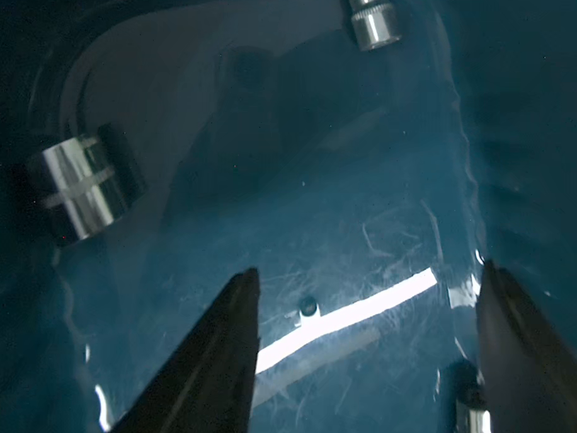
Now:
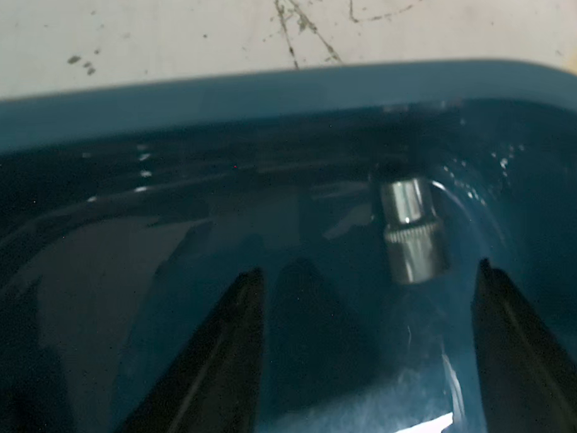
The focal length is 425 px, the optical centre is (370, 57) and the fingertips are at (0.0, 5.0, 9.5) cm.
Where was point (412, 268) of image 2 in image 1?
[373, 32]
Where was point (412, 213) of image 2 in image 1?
out of view
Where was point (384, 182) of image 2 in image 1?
out of view
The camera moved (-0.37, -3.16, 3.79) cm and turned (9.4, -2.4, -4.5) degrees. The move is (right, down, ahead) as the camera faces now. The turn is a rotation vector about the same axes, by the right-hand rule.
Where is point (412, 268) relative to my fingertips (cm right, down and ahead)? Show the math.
Match in image 1: (373, 32)
Lens distortion: small, but non-square pixels can throw off triangulation
Depth ≈ 11.0 cm
Right of the camera ≈ 1.1 cm
Down from the camera ≈ 5.1 cm
Offset = (right, down, depth) - fingertips = (1.1, 5.1, 11.0) - (0.0, 5.0, 9.5) = (1.1, 0.1, 1.5) cm
Between the fingers? maybe
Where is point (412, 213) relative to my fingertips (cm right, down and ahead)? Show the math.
Match in image 1: out of view, so can't triangulate
Depth ≈ 11.3 cm
Right of the camera ≈ 1.1 cm
Down from the camera ≈ 3.9 cm
Offset = (right, down, depth) - fingertips = (1.1, 3.9, 11.3) - (0.0, 5.0, 9.5) = (1.1, -1.1, 1.8) cm
Between the fingers? no
